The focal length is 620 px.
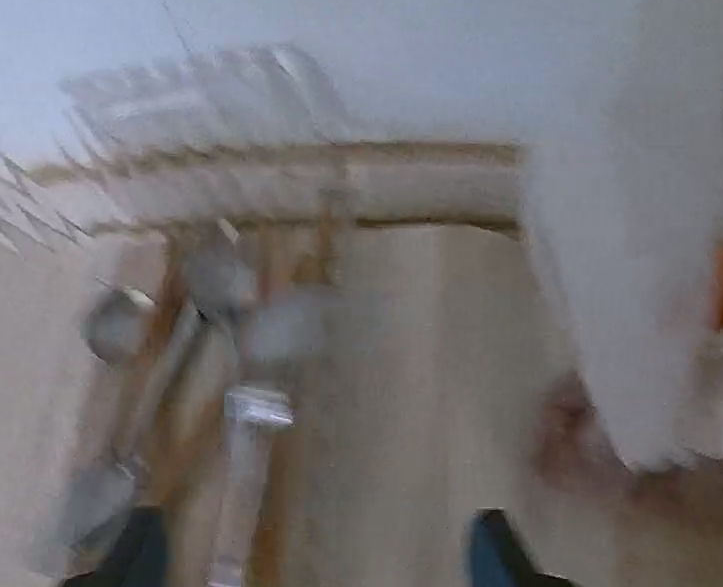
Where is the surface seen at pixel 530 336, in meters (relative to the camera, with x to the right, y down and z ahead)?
(0.079, 0.019, 0.283)

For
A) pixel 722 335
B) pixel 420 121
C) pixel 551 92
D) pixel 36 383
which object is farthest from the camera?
pixel 36 383

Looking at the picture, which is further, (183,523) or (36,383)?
(36,383)

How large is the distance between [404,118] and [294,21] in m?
0.069

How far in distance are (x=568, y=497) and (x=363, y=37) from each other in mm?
208

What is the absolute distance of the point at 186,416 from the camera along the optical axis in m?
0.290

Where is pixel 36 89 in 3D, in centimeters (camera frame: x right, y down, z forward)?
(-16.0, -10.8, 27.3)

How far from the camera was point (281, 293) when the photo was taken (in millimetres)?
312

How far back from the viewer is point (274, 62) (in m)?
0.253

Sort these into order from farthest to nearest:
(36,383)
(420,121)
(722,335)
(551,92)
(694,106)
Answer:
(36,383) → (420,121) → (551,92) → (722,335) → (694,106)

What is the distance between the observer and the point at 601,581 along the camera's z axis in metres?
0.228

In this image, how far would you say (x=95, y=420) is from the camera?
297 millimetres

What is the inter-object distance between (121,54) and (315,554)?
239 mm

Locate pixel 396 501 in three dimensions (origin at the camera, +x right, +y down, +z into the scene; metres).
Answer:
(0.016, 0.089, 0.259)

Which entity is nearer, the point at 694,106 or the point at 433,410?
the point at 694,106

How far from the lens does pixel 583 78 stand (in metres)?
0.234

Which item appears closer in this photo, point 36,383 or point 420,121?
point 420,121

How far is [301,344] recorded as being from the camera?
0.299 m

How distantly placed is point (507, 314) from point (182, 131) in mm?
182

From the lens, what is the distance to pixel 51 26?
9.29 inches

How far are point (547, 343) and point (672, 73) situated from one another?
0.515ft

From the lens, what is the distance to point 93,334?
32.2cm

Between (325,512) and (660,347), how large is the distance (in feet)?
0.519
